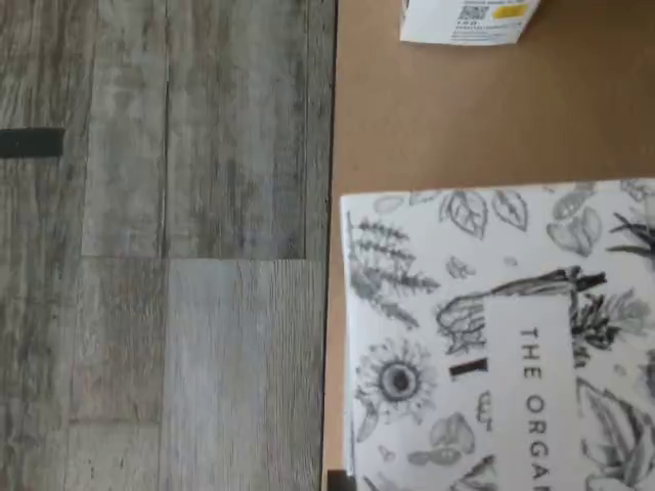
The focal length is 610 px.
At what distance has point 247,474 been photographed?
1.173 ft

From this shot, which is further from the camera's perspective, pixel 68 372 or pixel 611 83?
pixel 68 372

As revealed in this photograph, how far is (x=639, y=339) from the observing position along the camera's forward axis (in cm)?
10.8

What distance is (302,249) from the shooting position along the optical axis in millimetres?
374

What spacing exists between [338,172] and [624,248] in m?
0.205

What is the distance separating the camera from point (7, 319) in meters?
0.371

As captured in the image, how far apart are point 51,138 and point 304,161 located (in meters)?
0.157

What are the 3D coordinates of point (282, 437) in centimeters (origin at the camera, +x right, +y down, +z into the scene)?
(-3.1, 10.5, 36.0)

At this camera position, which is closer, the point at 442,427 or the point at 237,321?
the point at 442,427

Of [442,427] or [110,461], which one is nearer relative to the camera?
[442,427]

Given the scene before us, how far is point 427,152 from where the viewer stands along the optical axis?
30.4 centimetres

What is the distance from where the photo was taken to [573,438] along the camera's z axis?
105 millimetres

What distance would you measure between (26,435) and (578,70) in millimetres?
362

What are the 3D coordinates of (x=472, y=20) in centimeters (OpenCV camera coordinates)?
(6.1, -10.6, 28.0)

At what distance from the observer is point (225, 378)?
1.196 ft

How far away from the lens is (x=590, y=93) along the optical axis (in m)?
0.303

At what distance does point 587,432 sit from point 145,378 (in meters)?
0.305

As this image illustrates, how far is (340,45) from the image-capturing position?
1.028ft

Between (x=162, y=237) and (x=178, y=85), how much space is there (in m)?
0.097

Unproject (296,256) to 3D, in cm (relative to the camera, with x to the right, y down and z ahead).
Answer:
(-2.4, 0.0, 37.4)

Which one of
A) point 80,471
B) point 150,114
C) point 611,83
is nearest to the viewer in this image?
point 611,83

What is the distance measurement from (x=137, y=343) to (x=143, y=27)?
198mm

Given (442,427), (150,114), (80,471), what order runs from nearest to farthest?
(442,427) < (80,471) < (150,114)
